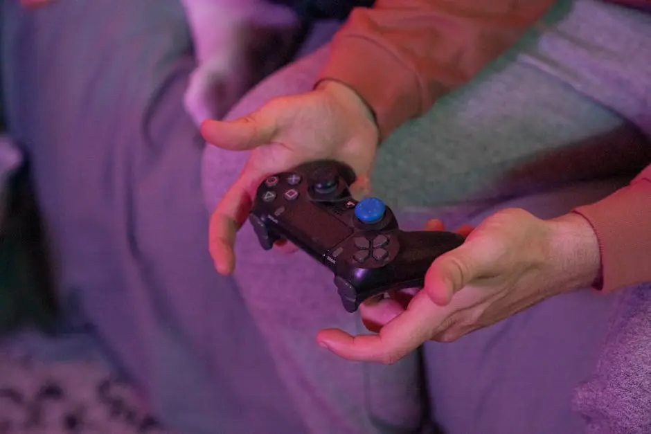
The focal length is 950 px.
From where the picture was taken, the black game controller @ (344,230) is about twenty-seven inches away.
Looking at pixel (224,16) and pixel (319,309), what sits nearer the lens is pixel (319,309).
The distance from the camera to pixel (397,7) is thirty-four inches.
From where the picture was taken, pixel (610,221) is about twenty-seven inches away.
